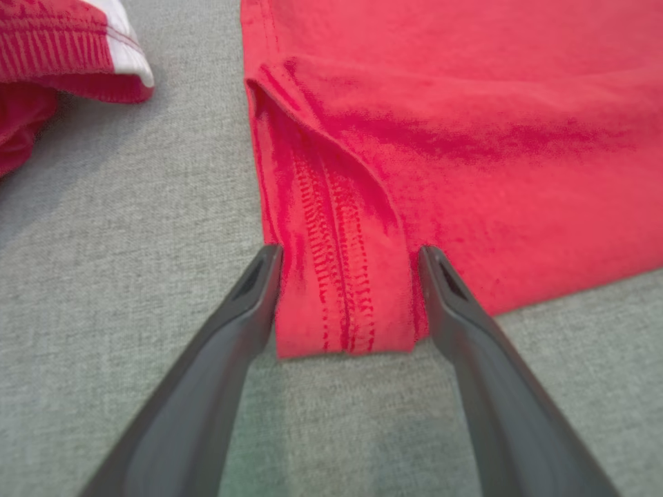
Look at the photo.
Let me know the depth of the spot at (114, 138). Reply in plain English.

From where the picture was taken, the spot at (114, 138) is about 0.137m away.

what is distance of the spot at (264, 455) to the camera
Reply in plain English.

Measured from the camera, the spot at (264, 455) is 0.086m away.

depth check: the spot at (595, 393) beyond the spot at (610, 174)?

no

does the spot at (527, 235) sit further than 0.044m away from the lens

yes

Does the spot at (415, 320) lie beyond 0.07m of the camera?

yes

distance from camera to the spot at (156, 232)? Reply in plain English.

Along the camera's viewing axis, the spot at (156, 232) is 0.115m out.

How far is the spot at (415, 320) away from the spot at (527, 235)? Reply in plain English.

The direct distance between the spot at (415, 320) and the spot at (527, 235) works out to 0.045m.

